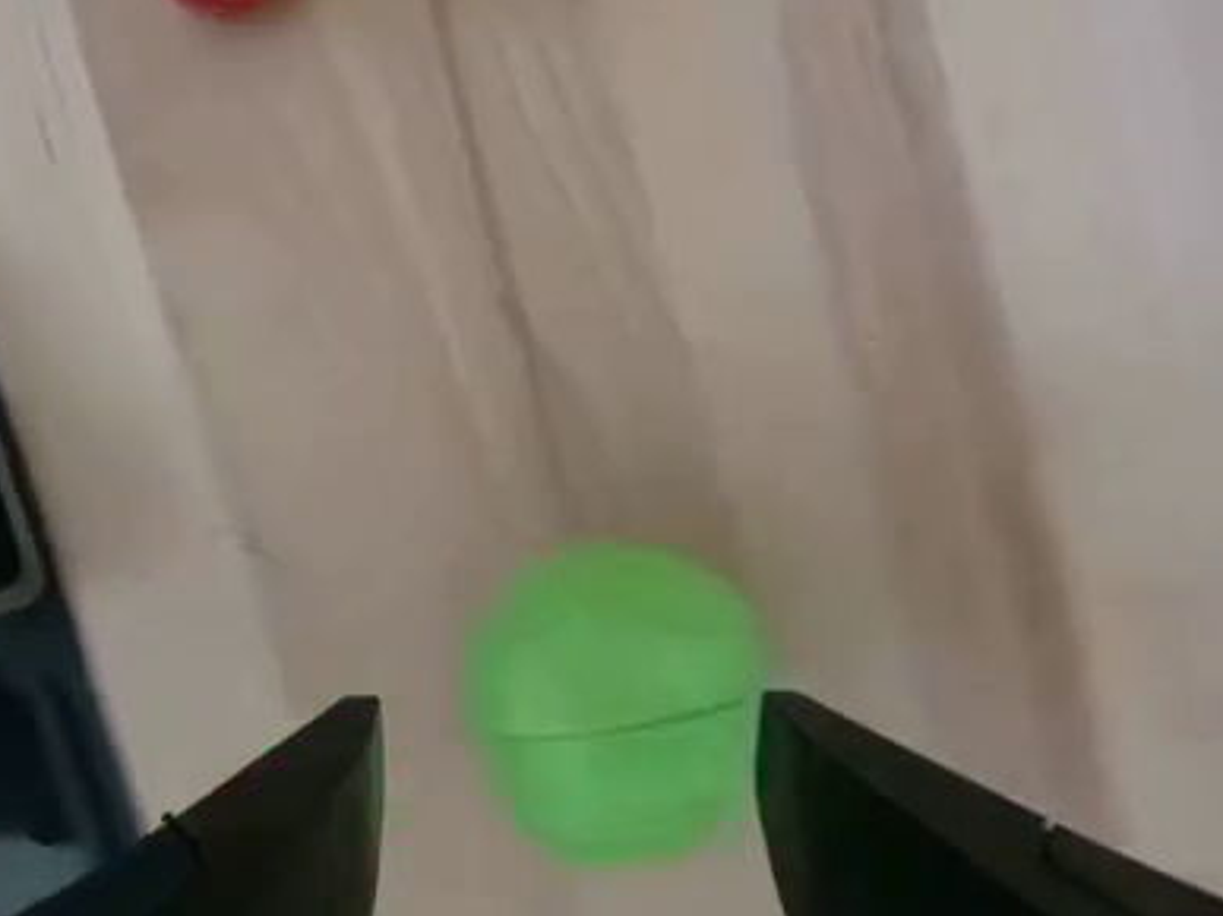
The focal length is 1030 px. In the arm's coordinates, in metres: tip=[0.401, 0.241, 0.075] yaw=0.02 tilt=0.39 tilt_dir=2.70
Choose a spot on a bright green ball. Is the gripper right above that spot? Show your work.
Bright green ball: at (614, 664)
Spot straight below the gripper: (635, 647)
Gap right in the image ≈ -0.002 m
Gap up in the image ≈ -0.003 m
Image right, in the arm's axes = (cos(yaw), sin(yaw)) = (cos(0.02), sin(0.02)) = (1.000, 0.020)
Image up, in the arm's axes = (-sin(yaw), cos(yaw)) = (-0.020, 1.000)
Move = gap right · image right + gap up · image up = -0.002 · (1.000, 0.020) + (-0.003) · (-0.020, 1.000) = (-0.002, -0.003) m
Goal = tip + move = (0.401, 0.241) + (-0.002, -0.003) = (0.399, 0.238) m
Distance to move = √((-0.002)² + (-0.003)²) = 0.004 m
Lined up (within 0.02 m)? 0.004 < 0.02, so yes
